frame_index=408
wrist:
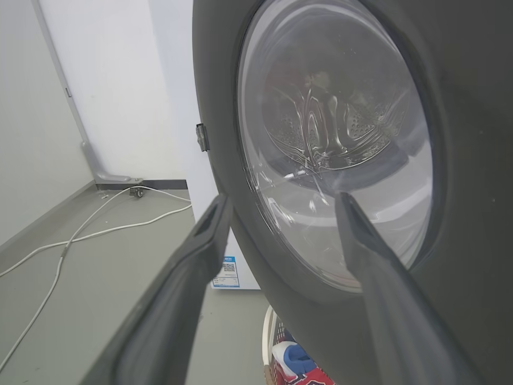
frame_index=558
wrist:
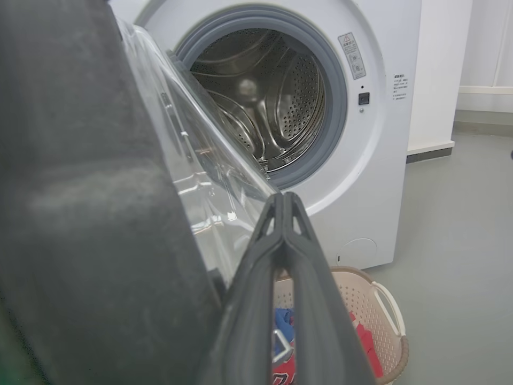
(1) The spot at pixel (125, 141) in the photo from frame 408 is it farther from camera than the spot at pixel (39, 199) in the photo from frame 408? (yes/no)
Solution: Yes
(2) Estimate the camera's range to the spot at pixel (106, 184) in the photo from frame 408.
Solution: 1.284 m
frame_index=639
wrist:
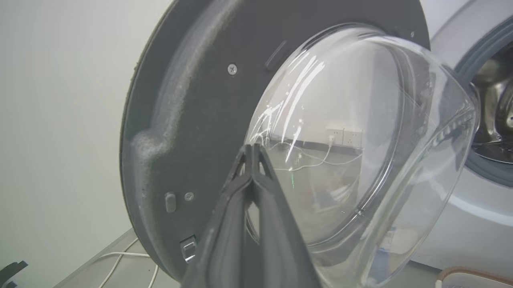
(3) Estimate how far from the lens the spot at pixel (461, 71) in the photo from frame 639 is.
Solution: 0.334 m
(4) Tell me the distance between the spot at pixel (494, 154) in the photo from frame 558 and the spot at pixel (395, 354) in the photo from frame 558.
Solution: 1.267 m
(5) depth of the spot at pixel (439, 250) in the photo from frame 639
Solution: 0.468 m
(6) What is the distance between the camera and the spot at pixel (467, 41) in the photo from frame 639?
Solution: 0.313 m
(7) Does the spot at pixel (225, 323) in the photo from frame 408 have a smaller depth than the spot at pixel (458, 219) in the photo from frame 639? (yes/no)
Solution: No
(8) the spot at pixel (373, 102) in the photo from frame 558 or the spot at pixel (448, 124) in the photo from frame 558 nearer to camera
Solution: The spot at pixel (373, 102) in the photo from frame 558
